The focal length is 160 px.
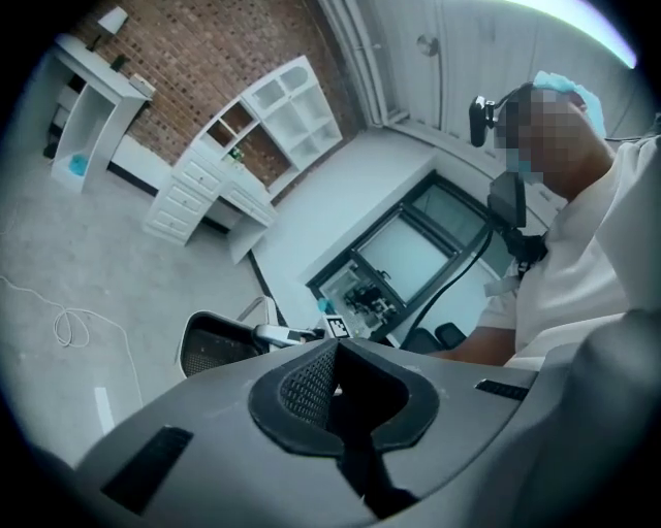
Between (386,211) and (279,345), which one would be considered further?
(386,211)

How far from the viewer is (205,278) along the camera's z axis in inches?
42.09

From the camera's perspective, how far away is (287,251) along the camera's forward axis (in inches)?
67.40

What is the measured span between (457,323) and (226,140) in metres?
2.800

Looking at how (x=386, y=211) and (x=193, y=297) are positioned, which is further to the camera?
(x=386, y=211)

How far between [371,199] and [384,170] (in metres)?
0.438

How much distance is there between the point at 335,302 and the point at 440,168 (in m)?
2.076

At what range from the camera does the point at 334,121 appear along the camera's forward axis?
1.338 m

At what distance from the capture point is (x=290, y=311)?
1471 mm

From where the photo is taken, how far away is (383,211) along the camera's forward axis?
1647 mm

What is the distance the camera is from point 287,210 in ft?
6.321

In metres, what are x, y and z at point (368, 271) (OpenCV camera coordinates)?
(0.361, 0.091, 1.619)

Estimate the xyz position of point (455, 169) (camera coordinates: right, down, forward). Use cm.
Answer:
(138.1, -106.3, 134.2)

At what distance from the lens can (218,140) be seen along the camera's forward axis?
3.467ft

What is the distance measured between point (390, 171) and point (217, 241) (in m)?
2.121

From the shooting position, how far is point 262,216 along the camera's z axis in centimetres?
136.0

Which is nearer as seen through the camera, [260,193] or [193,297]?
[193,297]
